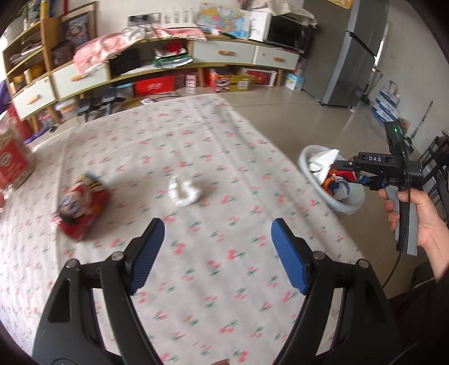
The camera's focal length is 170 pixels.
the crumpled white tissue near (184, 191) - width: 4 centimeters
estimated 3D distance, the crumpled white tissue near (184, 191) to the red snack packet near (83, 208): 13 centimeters
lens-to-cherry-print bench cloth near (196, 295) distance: 15 centimeters
